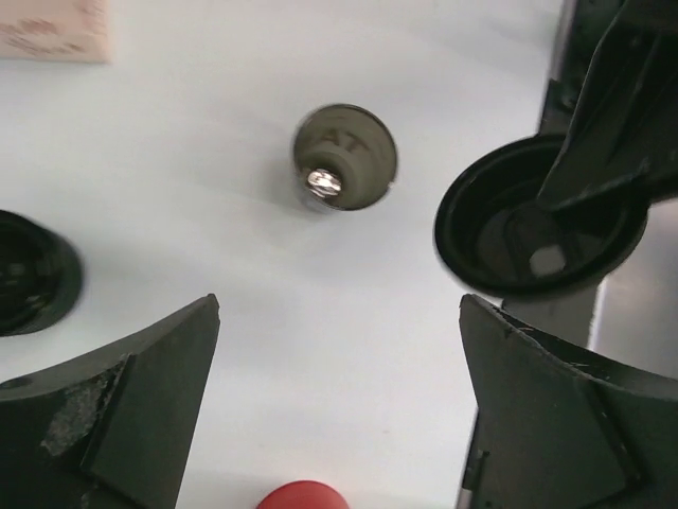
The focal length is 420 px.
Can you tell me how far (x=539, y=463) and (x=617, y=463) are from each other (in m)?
0.028

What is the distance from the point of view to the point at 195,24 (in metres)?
0.406

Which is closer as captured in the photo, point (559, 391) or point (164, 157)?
point (559, 391)

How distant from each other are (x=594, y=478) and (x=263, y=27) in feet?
1.521

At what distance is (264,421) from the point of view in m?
0.392

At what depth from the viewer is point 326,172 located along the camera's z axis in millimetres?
426

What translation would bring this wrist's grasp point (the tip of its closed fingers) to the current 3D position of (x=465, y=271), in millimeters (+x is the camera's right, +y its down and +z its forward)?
(60, -11, 45)

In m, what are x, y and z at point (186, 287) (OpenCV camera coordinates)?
(-0.145, 0.028, 0.385)

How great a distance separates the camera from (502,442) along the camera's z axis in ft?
0.364

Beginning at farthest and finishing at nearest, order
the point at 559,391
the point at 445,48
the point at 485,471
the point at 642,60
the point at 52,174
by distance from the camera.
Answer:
the point at 445,48
the point at 485,471
the point at 52,174
the point at 642,60
the point at 559,391

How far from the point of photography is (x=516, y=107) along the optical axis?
49.2cm

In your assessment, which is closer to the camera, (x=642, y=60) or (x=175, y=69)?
(x=642, y=60)

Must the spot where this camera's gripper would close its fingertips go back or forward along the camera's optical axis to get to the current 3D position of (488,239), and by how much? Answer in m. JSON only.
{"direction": "forward", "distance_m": 0.066}

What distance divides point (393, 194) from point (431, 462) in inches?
11.21

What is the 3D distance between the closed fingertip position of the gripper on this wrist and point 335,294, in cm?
27.0

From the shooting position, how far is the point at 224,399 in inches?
15.16

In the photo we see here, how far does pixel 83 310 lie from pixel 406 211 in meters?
0.323

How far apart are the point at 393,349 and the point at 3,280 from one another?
1.101 feet

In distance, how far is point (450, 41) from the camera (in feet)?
1.562

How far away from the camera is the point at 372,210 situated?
43.5 cm

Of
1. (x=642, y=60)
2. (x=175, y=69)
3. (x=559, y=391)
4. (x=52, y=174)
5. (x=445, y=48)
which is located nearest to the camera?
(x=559, y=391)

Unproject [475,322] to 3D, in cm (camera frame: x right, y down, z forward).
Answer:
(4.3, 2.1, 13.3)

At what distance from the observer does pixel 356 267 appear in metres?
0.427

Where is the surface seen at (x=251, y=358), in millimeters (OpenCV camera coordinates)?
(-87, 96, 394)

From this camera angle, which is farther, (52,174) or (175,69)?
(175,69)

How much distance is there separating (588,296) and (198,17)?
1.736ft

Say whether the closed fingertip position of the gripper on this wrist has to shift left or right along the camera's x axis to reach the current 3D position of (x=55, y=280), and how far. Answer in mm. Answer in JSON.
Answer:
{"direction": "left", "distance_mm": 209}
